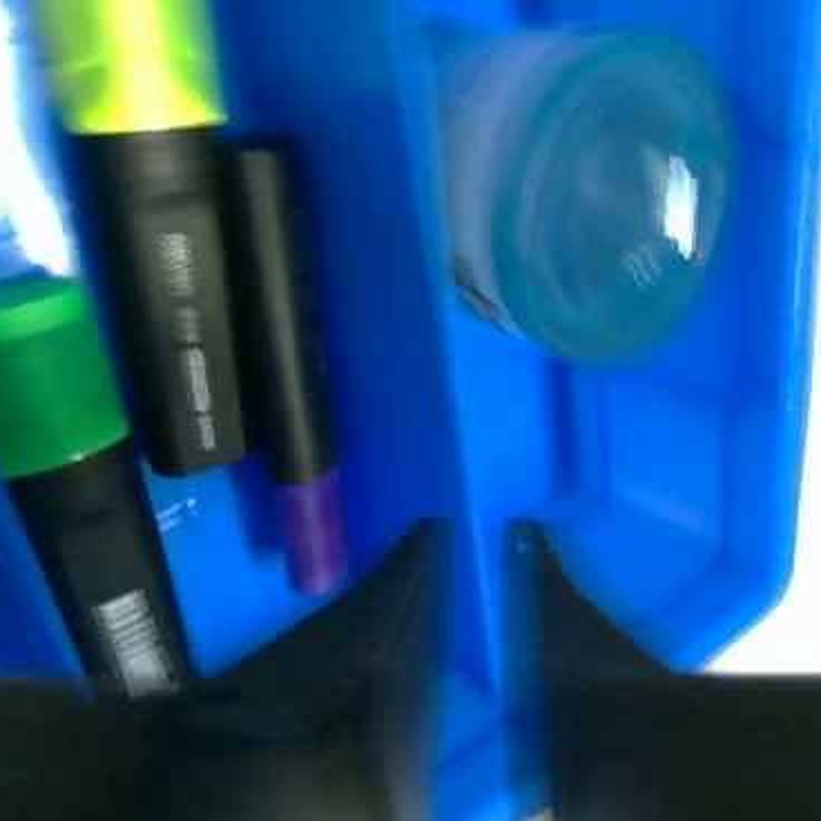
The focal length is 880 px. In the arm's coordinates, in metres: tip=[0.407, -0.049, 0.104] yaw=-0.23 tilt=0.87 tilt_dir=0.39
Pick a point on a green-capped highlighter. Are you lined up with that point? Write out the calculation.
Green-capped highlighter: at (23, 349)
Where the gripper would land, going straight down: (278, 422)
Error right in the picture: about -0.045 m
Error up in the picture: about 0.027 m
Picture right, in the arm's axes = (cos(yaw), sin(yaw)) = (cos(-0.23), sin(-0.23)) = (0.974, -0.228)
Picture up, in the arm's axes = (-sin(yaw), cos(yaw)) = (0.228, 0.974)
Move = error right * picture right + error up * picture up = -0.045 * (0.974, -0.228) + 0.027 * (0.228, 0.974) = (-0.038, 0.037) m
Goal = tip + move = (0.407, -0.049) + (-0.038, 0.037) = (0.369, -0.012) m
Distance to move = sqrt((-0.038)^2 + 0.037^2) = 0.053 m
Lined up (within 0.02 m)? 0.053 >= 0.02, so no
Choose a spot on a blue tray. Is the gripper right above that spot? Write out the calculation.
Blue tray: at (657, 462)
Where the gripper would land, going straight down: (278, 422)
Error right in the picture: about 0.109 m
Error up in the picture: about -0.039 m
Picture right, in the arm's axes = (cos(yaw), sin(yaw)) = (cos(-0.23), sin(-0.23)) = (0.974, -0.228)
Picture up, in the arm's axes = (-sin(yaw), cos(yaw)) = (0.228, 0.974)
Move = error right * picture right + error up * picture up = 0.109 * (0.974, -0.228) + (-0.039) * (0.228, 0.974) = (0.097, -0.063) m
Goal = tip + move = (0.407, -0.049) + (0.097, -0.063) = (0.504, -0.112) m
Distance to move = sqrt(0.097^2 + (-0.063)^2) = 0.116 m
Lined up (within 0.02 m)? 0.116 >= 0.02, so no
